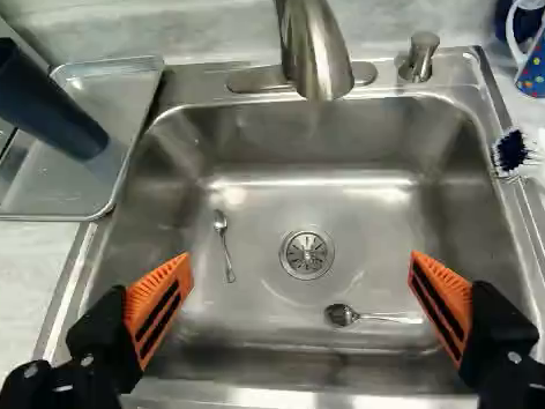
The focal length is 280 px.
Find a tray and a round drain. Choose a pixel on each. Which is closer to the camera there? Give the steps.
Tray: at (37, 184), depth ≈ 44.2 cm
Round drain: at (306, 253), depth ≈ 57.1 cm
Comparison: 44.2 < 57.1
Closer to the camera: tray
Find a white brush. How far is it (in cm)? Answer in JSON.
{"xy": [522, 155], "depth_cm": 32.6}
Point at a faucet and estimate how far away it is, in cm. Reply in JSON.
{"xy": [316, 66], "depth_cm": 22.9}
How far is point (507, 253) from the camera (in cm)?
33.4
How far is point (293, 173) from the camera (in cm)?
62.0
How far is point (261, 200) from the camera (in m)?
0.624
